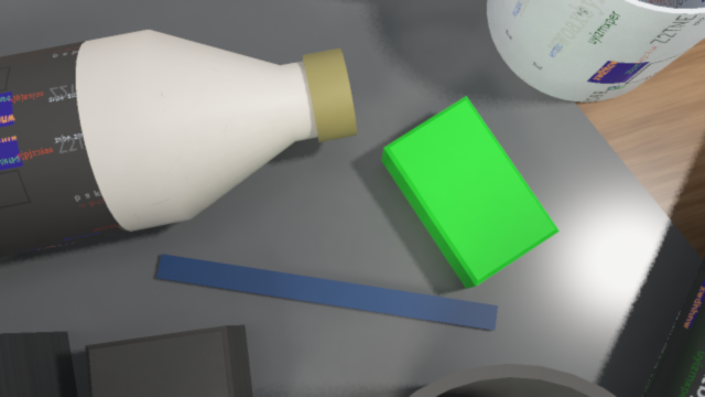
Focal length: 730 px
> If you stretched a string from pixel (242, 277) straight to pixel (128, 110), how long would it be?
About 0.080 m
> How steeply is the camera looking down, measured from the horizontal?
About 80°
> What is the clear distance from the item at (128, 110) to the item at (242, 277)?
About 0.015 m
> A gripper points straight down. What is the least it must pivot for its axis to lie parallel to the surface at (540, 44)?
About 1°
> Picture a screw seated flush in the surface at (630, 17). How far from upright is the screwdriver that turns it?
About 90°
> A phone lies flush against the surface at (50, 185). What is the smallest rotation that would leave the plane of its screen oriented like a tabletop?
About 36°
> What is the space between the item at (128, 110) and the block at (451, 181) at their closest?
About 0.011 m
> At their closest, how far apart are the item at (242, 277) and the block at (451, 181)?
About 0.004 m
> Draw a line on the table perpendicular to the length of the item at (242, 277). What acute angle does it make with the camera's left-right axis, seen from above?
About 83°
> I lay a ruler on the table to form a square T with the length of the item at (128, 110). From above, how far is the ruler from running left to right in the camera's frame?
About 77°
